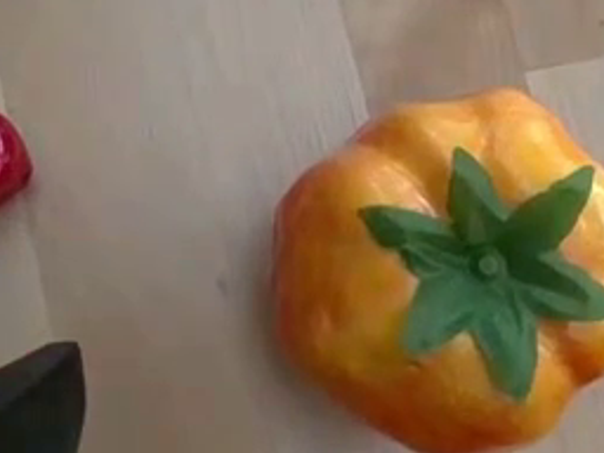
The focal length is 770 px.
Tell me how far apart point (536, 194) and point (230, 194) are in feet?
0.277

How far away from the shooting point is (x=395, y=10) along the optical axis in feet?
0.718

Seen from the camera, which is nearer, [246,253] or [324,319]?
[324,319]

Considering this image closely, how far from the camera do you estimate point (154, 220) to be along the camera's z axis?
197 mm

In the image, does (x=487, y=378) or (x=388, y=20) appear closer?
(x=487, y=378)

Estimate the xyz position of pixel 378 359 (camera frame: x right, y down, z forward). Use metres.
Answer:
(0.014, 0.025, 0.145)

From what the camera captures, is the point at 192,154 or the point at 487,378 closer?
the point at 487,378

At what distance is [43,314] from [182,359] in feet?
0.119

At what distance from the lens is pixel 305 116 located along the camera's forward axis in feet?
0.686

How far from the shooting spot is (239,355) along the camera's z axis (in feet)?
0.641

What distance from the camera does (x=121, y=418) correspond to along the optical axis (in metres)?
0.188

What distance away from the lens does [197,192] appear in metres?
0.200

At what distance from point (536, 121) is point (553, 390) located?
0.174 feet

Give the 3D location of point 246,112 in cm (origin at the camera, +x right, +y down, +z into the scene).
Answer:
(-1.5, -3.0, 20.6)

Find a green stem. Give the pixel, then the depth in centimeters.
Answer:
(463, 270), 14.7 centimeters

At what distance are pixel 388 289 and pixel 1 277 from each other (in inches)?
3.96

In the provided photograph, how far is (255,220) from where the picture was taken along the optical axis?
0.202 meters

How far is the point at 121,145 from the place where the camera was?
0.199 meters
